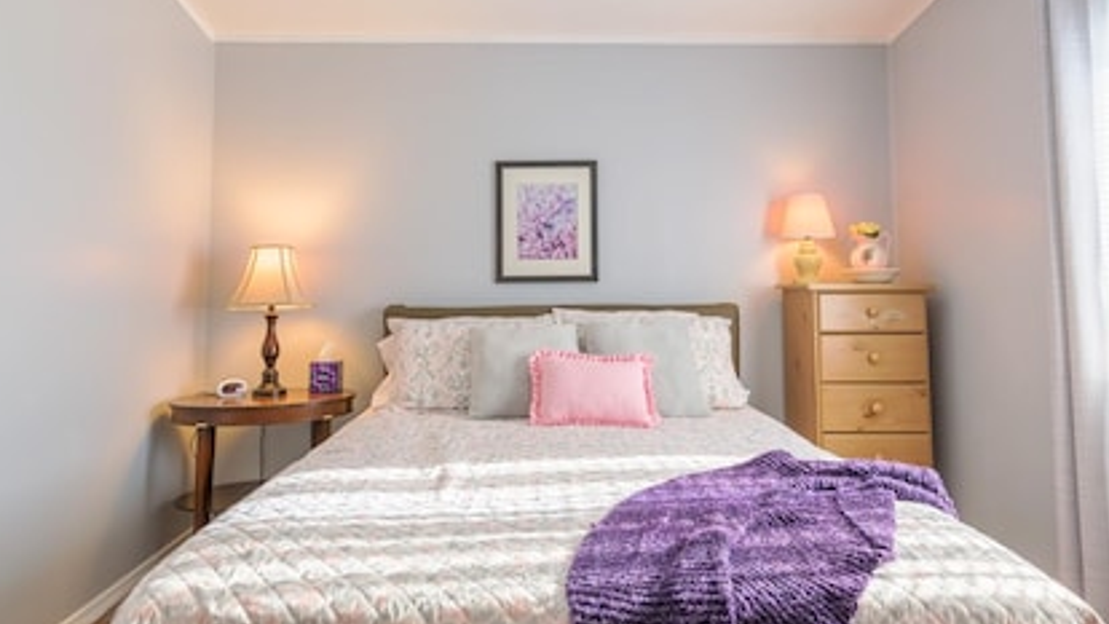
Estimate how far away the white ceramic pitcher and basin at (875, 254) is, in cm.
310.0
